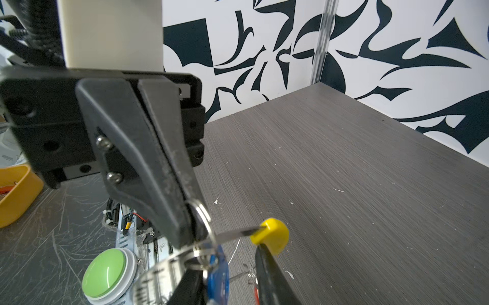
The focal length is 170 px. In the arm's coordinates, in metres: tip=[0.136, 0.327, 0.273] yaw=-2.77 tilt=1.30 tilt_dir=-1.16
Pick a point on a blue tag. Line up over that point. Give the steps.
Blue tag: pixel (218, 282)
Going straight down, the gripper lands at: (231, 251)
Offset right in the picture ≈ -0.002 m
Offset up in the picture ≈ -0.018 m
Picture right, in the arm's axes = (cos(yaw), sin(yaw)) = (cos(-2.77), sin(-2.77)) = (-0.932, -0.363)
Picture up, in the arm's axes = (-sin(yaw), cos(yaw)) = (0.363, -0.932)
Move = offset right × picture right + offset up × picture up = -0.002 × (-0.932, -0.363) + (-0.018) × (0.363, -0.932) = (-0.005, 0.018) m
Target = tip + move = (0.136, 0.327) + (-0.005, 0.018) = (0.131, 0.345) m
Distance to move = √((-0.005)² + 0.018²) = 0.019 m
Lined up already (within 0.02 m)? 0.019 < 0.02, so yes
